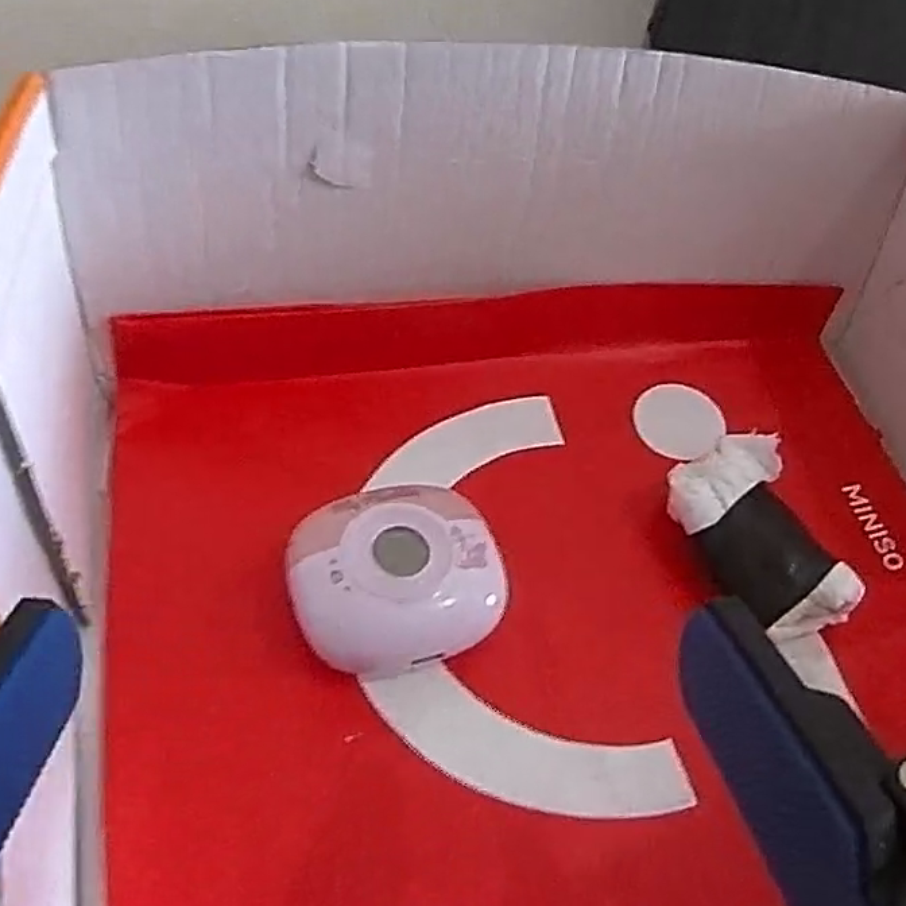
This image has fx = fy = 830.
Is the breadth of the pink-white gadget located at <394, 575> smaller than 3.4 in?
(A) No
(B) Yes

B

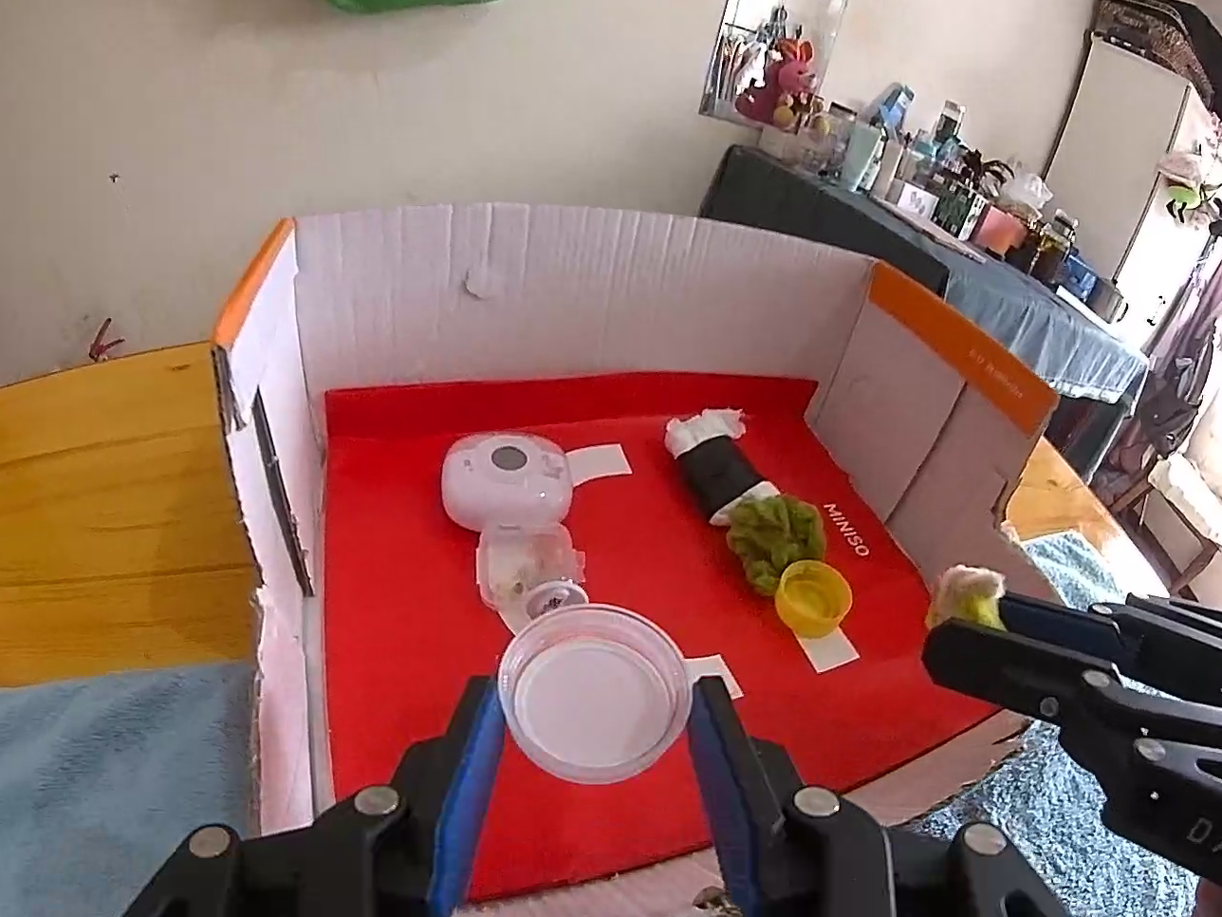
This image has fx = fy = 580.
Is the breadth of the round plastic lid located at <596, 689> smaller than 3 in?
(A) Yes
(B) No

A

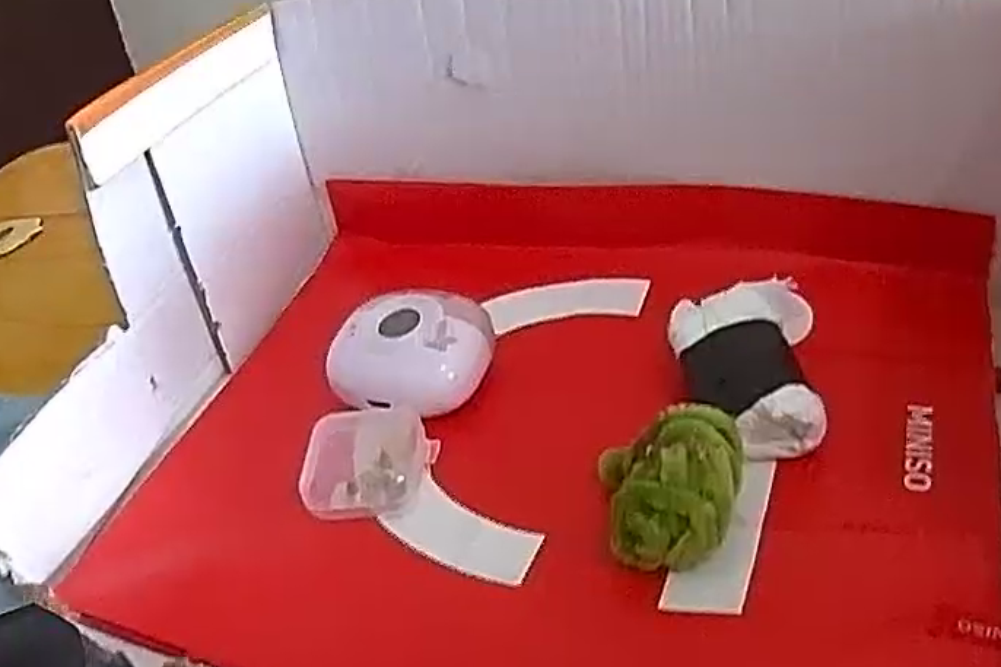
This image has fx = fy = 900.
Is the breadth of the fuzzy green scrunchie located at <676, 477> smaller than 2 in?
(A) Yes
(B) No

A

